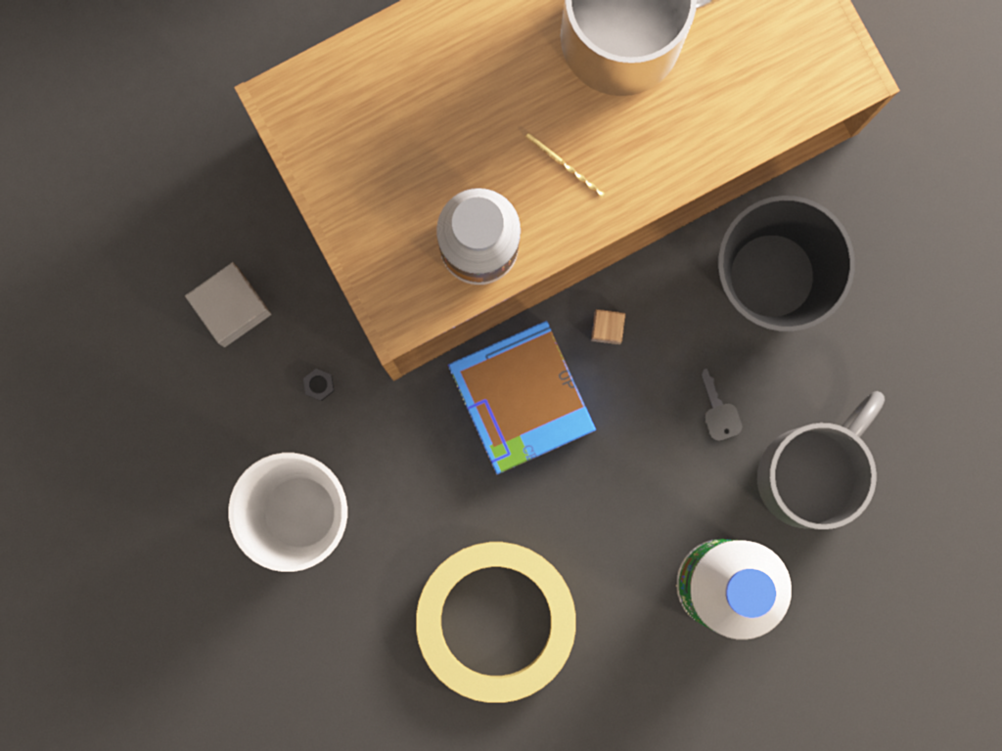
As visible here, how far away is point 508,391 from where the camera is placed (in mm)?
1619

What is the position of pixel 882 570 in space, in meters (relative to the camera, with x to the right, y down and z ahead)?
(0.262, 0.134, 1.641)

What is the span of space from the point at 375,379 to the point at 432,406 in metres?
0.04

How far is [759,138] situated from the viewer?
4.884 feet

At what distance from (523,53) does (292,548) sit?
1.251 feet

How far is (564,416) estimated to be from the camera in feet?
5.31

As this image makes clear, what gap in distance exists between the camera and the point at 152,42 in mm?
1661

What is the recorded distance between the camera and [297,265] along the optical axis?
5.421ft

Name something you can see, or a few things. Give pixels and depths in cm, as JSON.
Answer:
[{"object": "box", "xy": [522, 397], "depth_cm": 161.8}, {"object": "cup", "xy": [288, 511], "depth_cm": 163.8}]

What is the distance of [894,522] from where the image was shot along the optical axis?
64.69 inches

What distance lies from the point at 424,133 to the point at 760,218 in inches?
9.99

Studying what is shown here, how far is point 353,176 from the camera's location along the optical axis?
1.49 metres

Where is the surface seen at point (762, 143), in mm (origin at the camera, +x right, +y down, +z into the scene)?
(163, -145, 1489)

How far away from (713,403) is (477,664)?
243mm

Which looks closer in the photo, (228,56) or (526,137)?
(526,137)

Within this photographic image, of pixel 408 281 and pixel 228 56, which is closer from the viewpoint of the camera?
pixel 408 281

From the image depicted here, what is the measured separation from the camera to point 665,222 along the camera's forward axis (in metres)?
1.65
